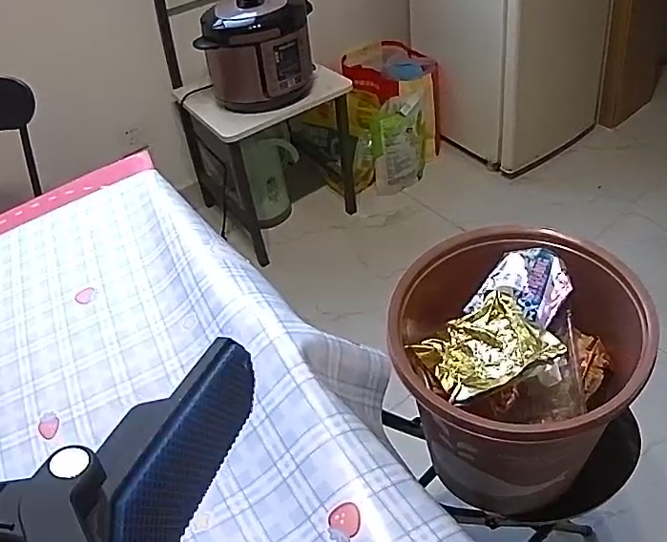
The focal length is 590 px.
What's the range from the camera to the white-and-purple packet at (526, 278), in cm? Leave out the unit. 60.1
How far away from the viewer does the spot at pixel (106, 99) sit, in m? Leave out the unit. 1.525
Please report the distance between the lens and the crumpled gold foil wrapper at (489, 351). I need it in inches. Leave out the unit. 21.6
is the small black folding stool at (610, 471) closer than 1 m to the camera Yes
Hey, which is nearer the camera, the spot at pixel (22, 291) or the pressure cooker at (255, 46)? spot at pixel (22, 291)
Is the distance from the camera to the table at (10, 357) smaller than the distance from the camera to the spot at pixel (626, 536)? Yes
